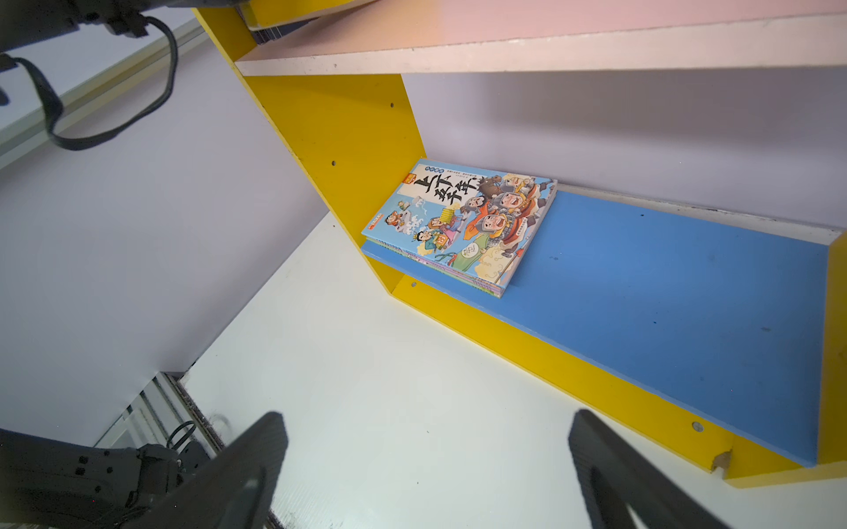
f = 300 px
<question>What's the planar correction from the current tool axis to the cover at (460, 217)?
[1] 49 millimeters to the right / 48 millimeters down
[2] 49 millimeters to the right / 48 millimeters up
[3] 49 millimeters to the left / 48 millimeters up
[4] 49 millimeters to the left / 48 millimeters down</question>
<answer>[1]</answer>
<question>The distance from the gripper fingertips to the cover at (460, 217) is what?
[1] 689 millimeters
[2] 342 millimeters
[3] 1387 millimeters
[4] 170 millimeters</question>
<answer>[2]</answer>
